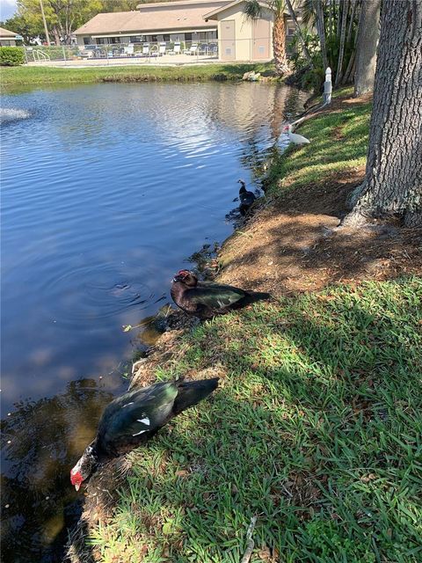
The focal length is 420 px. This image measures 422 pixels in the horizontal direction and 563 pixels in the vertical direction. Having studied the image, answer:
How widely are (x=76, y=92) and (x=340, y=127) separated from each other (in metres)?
22.8

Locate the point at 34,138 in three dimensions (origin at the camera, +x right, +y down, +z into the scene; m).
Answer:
(-6.40, -5.19, 15.23)

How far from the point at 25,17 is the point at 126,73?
4380 centimetres

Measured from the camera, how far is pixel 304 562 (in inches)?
78.9

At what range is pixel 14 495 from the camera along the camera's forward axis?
333cm

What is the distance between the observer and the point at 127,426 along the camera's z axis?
290 centimetres

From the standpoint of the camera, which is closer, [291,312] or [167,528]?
[167,528]

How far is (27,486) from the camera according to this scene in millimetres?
3389

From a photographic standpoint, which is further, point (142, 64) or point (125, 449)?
point (142, 64)

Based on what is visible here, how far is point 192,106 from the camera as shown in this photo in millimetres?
20797

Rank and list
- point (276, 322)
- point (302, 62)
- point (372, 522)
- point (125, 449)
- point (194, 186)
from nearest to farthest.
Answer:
point (372, 522) < point (125, 449) < point (276, 322) < point (194, 186) < point (302, 62)

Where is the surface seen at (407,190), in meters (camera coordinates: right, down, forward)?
(1.93, -0.89, 4.11)

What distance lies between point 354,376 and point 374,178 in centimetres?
234

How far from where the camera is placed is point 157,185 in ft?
33.2

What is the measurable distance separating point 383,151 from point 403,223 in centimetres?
73

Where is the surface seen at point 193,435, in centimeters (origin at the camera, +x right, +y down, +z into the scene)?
(-12, 105, 286)

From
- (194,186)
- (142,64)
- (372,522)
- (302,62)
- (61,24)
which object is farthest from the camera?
(61,24)

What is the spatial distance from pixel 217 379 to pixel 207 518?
98cm

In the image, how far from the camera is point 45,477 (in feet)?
11.3

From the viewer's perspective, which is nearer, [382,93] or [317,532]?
[317,532]

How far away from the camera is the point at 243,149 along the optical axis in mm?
12859

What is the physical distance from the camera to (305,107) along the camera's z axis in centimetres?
1798

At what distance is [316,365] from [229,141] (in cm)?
1208
